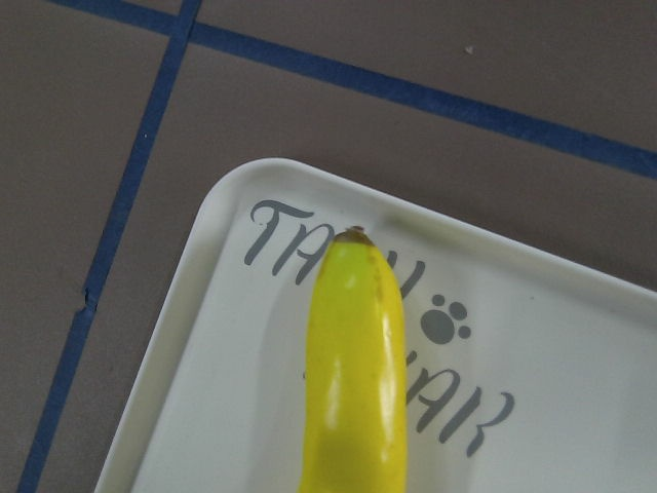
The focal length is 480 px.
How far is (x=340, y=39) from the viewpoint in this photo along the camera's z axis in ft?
0.675

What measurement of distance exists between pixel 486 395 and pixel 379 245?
2.86 inches

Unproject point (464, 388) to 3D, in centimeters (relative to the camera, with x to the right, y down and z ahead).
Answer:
(5.4, 5.6, 19.0)

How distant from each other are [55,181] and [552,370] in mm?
239

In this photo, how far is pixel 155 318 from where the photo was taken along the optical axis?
220 millimetres

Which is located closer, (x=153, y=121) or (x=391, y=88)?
(x=391, y=88)

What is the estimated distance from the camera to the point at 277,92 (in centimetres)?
21.1

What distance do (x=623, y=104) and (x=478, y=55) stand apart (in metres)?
0.058

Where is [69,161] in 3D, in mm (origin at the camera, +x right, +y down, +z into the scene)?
(-126, -42, 231)

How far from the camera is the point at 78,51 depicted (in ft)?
0.762

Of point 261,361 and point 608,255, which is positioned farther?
point 261,361

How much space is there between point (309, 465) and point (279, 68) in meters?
0.163

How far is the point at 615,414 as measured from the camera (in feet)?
0.587

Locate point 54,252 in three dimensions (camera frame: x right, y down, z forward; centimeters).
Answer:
(-13.3, 0.1, 23.1)

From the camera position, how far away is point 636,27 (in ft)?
0.598

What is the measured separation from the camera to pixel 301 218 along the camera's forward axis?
8.06 inches

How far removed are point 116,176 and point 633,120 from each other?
22.2 centimetres

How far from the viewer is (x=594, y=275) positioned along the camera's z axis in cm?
17.6

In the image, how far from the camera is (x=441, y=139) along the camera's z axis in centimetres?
19.6

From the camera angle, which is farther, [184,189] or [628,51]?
[184,189]

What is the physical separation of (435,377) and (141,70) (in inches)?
7.56
